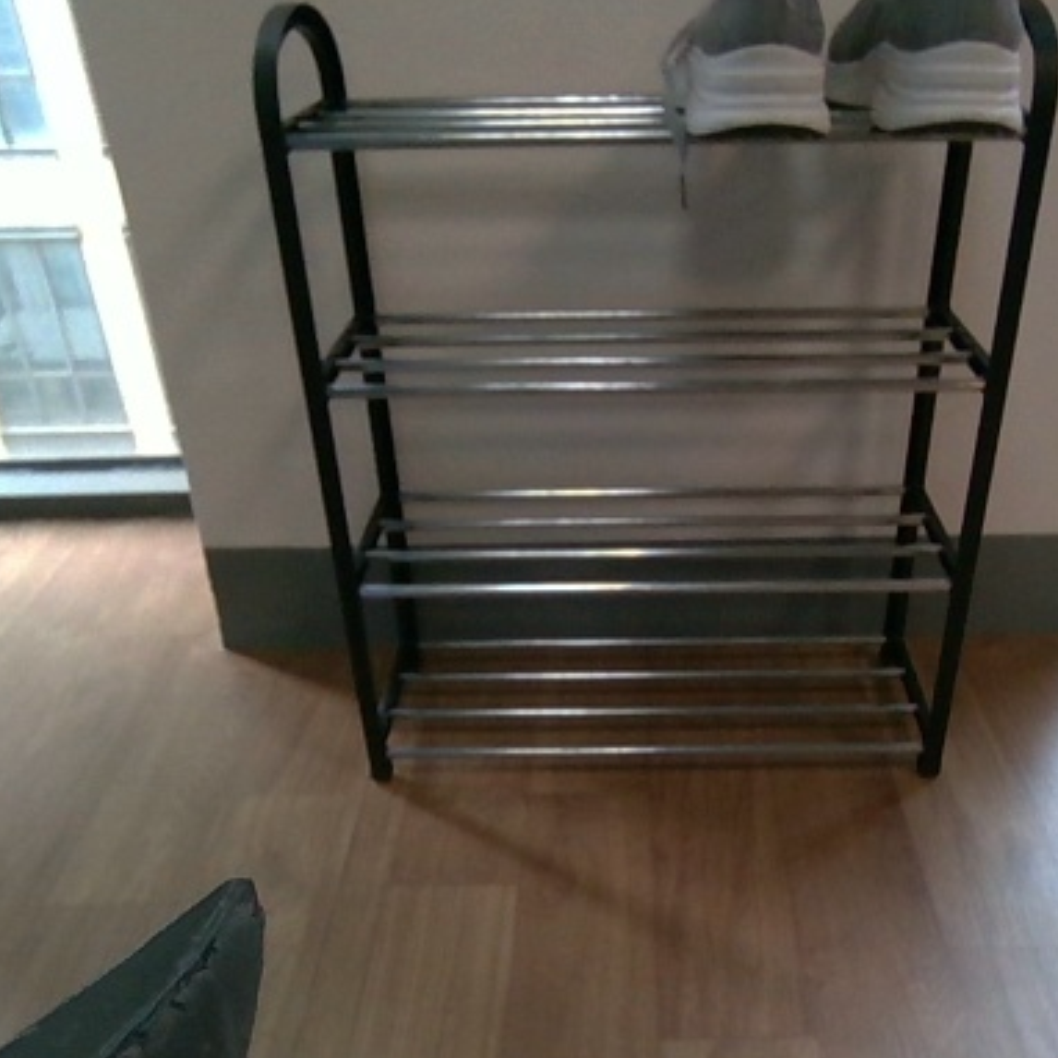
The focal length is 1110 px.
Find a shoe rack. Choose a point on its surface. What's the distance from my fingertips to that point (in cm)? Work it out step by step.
Where the fingertips would meet: at (718, 920), depth ≈ 10.0 cm
Shoe rack: at (566, 679), depth ≈ 106.3 cm
Forward = object depth - fingertip depth = 106.3 - 10.0 = 96.3 cm
Right of the fingertips ≈ -7.1 cm
Down from the fingertips ≈ -1.5 cm
Total distance = √(forward² + right² + down²) = √(96.3² + (-7.1)² + (-1.5)²) = 96.6 cm
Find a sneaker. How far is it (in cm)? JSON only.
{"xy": [929, 62], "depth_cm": 61.4}
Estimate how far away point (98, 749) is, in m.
1.001
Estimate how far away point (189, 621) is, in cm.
119.8
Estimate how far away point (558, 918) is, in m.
0.827
